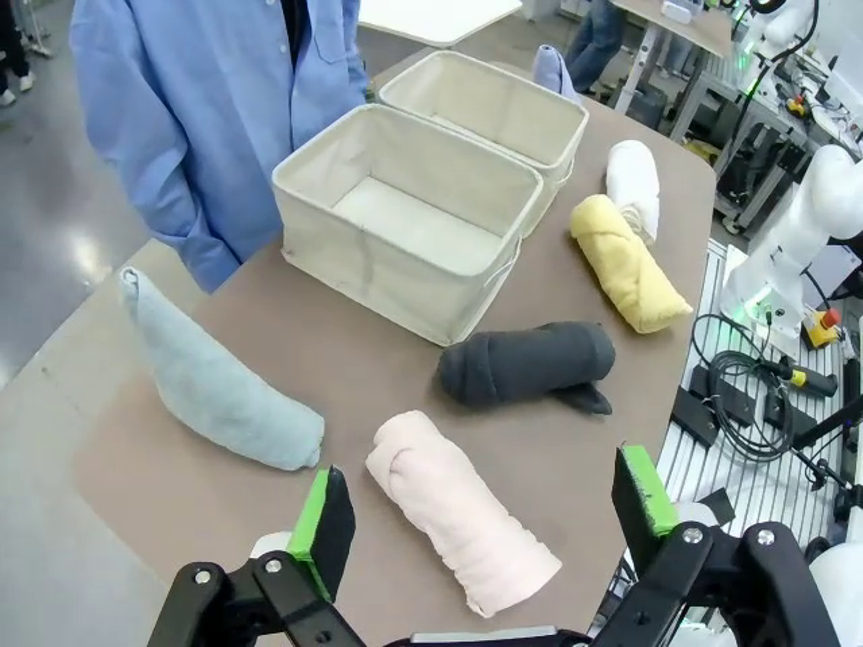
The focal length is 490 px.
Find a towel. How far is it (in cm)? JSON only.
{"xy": [424, 472], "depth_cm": 43.3}
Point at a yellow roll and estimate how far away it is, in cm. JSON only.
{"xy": [634, 282], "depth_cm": 61.9}
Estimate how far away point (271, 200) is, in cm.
75.0
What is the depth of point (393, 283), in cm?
55.4
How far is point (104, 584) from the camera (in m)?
1.055
